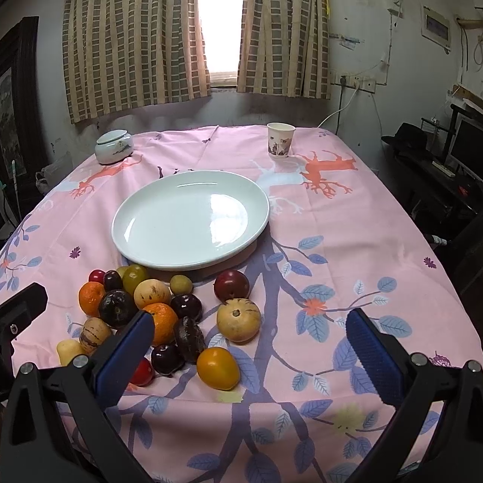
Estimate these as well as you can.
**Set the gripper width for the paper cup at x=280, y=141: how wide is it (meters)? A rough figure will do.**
0.06 m

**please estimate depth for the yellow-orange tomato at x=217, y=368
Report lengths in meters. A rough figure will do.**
0.18 m

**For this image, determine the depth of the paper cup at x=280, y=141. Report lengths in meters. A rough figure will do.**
0.53 m

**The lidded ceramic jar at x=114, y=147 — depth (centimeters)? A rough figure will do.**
57 cm

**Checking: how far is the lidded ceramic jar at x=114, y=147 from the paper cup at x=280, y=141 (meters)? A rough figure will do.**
0.50 m

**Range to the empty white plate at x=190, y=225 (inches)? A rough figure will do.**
14 in

